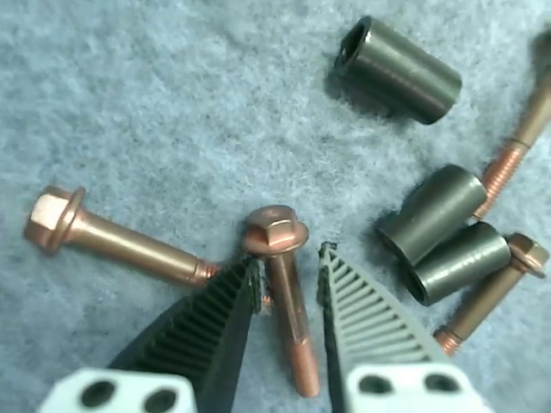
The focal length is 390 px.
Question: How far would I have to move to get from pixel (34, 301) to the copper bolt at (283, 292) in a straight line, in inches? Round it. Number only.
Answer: 3

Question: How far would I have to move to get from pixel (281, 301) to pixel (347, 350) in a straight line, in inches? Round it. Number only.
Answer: 2

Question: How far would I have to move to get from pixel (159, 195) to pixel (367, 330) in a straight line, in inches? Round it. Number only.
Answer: 3

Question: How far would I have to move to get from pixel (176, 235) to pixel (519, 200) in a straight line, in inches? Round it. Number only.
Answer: 5

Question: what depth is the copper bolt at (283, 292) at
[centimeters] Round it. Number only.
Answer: 12

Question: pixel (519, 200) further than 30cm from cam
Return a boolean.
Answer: false

